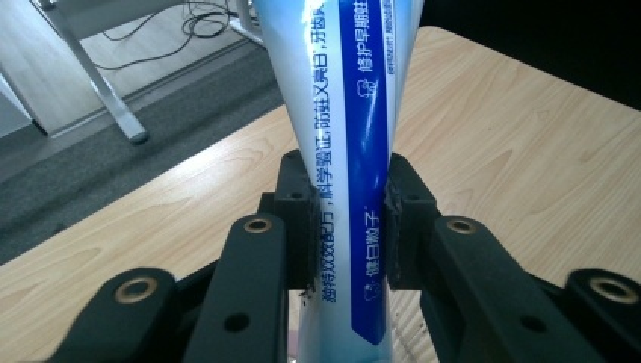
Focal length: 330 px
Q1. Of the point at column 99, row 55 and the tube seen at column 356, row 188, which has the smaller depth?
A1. The tube seen at column 356, row 188, by the look of it.

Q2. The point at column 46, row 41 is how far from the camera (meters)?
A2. About 1.670 meters.

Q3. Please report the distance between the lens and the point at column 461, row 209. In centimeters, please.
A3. Close to 28.8 centimeters.

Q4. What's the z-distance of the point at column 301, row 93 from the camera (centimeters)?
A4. About 8.6 centimeters.

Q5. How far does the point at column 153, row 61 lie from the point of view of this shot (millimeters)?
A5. It's about 1527 millimeters away.

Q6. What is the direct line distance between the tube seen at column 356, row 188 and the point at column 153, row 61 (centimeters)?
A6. About 173.4 centimeters, straight-line.

